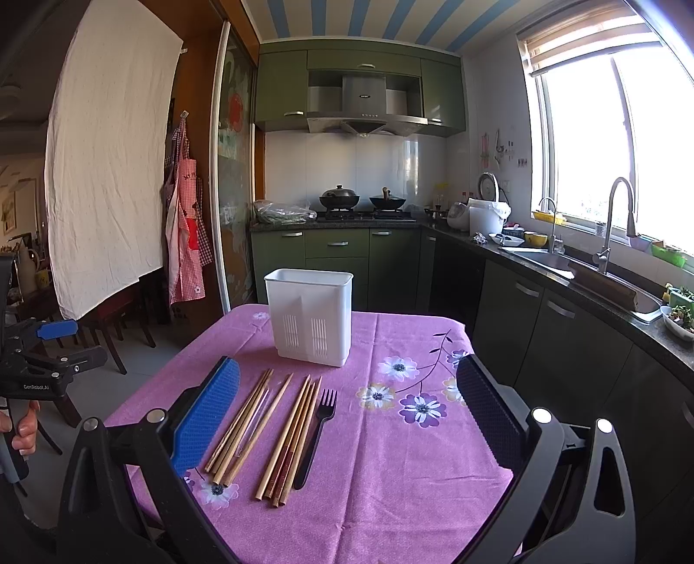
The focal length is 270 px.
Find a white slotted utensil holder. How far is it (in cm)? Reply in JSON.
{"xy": [310, 315], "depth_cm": 43.4}
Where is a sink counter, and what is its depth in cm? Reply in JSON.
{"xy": [564, 265], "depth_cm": 93.8}
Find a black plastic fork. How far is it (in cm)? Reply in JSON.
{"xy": [319, 430], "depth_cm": 32.0}
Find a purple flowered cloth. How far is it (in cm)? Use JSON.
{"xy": [391, 456], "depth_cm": 28.1}
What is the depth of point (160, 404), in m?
0.333
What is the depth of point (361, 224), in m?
1.903
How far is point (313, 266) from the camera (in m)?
1.986
